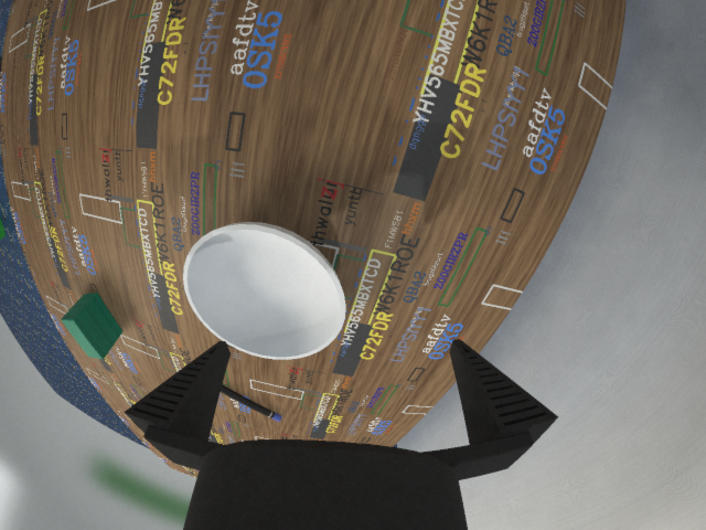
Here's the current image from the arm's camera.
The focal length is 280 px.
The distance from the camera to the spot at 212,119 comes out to 12.9 cm.
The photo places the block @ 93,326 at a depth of 19.1 cm.
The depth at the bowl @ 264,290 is 18.8 cm.
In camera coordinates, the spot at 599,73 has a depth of 9.7 cm.
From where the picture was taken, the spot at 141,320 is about 22.1 cm away.
